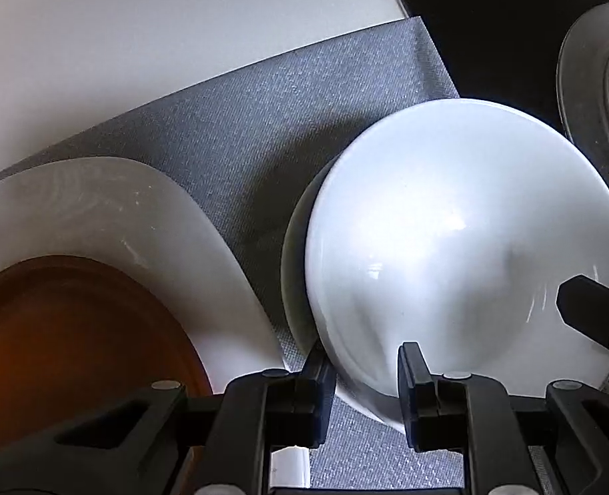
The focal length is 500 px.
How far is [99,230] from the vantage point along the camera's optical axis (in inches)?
8.10

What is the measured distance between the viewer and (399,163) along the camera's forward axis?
15.9cm

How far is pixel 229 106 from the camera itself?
0.242m

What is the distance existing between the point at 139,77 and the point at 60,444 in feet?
0.746

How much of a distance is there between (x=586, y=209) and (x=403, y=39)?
14.2 cm

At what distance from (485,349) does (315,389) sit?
0.290ft

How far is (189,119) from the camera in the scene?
9.47 inches

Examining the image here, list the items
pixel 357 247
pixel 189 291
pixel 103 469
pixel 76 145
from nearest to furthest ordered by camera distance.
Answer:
pixel 103 469
pixel 357 247
pixel 189 291
pixel 76 145

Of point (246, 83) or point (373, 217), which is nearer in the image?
point (373, 217)

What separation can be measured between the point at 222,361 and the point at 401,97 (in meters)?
0.154

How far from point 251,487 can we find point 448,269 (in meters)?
0.127

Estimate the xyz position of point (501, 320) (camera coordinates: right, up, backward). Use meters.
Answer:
(0.072, -0.027, -0.172)

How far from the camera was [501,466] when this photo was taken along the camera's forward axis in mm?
64

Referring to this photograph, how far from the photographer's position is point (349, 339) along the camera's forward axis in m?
0.143

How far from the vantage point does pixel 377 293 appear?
16.4cm

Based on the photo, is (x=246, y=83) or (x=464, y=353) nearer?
(x=464, y=353)

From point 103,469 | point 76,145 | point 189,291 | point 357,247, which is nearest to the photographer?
point 103,469

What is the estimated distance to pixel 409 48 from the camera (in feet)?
0.818

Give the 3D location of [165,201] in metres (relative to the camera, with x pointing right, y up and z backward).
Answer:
(-0.057, 0.019, -0.200)

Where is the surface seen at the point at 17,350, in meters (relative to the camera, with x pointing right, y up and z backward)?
(-0.139, -0.049, -0.208)

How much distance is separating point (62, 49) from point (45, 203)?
120 mm

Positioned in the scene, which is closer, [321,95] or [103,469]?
[103,469]

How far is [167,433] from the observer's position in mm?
86
